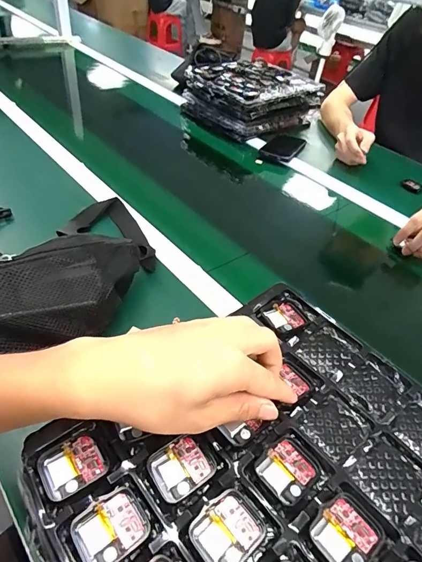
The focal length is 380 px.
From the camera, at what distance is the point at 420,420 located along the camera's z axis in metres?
0.31

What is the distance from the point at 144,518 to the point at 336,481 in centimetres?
13.3

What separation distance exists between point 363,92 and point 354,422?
111.5cm

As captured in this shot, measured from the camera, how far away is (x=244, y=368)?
25.2cm

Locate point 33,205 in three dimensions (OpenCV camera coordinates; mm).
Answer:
(-446, -191, 951)

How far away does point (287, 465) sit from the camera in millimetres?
273

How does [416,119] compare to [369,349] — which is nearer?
[369,349]

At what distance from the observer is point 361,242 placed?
1.29 metres

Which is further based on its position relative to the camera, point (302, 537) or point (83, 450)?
point (83, 450)

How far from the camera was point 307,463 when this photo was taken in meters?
0.28

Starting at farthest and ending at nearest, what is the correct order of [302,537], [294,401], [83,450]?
[294,401], [83,450], [302,537]

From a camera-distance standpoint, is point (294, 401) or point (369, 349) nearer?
point (294, 401)

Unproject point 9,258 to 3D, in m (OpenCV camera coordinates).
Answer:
(-0.222, -0.024, 0.417)

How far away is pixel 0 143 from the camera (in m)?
0.84

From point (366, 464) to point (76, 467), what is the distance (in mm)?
210

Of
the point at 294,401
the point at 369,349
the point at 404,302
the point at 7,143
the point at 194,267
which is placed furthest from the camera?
the point at 7,143

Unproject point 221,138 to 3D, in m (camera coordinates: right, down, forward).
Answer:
(0.029, -0.373, 0.992)

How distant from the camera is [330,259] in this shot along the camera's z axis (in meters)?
1.36

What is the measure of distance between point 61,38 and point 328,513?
173.0 centimetres

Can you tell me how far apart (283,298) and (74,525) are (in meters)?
0.26

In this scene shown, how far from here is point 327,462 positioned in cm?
27.8

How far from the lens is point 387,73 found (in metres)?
1.06

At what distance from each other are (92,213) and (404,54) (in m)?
0.95
